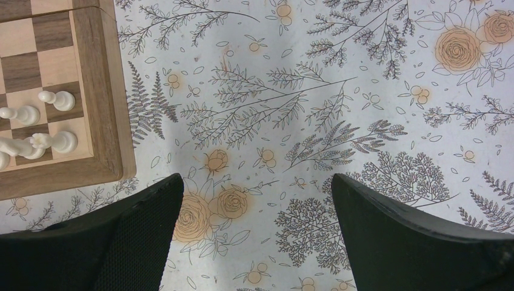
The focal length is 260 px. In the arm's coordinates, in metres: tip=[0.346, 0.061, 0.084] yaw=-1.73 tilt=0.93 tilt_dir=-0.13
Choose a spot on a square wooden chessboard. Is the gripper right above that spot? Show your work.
Square wooden chessboard: at (59, 48)
Where the gripper would land: (262, 174)
Gap right in the picture ≈ -0.165 m
Gap up in the picture ≈ 0.104 m
Picture right, in the arm's axes = (cos(yaw), sin(yaw)) = (cos(-1.73), sin(-1.73)) = (-0.159, -0.987)
Picture up, in the arm's axes = (-sin(yaw), cos(yaw)) = (0.987, -0.159)
Move = gap right · picture right + gap up · picture up = -0.165 · (-0.159, -0.987) + 0.104 · (0.987, -0.159) = (0.129, 0.146) m
New position = tip + move = (0.346, 0.061) + (0.129, 0.146) = (0.475, 0.207) m
Length of the move = √(0.129² + 0.146²) = 0.195 m
Lined up (within 0.02 m)? 0.195 ≥ 0.02, so no
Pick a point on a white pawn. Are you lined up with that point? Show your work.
White pawn: at (61, 98)
Where the gripper would land: (262, 174)
Gap right in the picture ≈ -0.156 m
Gap up in the picture ≈ 0.061 m
Picture right, in the arm's axes = (cos(yaw), sin(yaw)) = (cos(-1.73), sin(-1.73)) = (-0.159, -0.987)
Picture up, in the arm's axes = (-sin(yaw), cos(yaw)) = (0.987, -0.159)
Move = gap right · picture right + gap up · picture up = -0.156 · (-0.159, -0.987) + 0.061 · (0.987, -0.159) = (0.085, 0.144) m
New position = tip + move = (0.346, 0.061) + (0.085, 0.144) = (0.431, 0.205) m
Length of the move = √(0.085² + 0.144²) = 0.167 m
Lined up (within 0.02 m)? 0.167 ≥ 0.02, so no
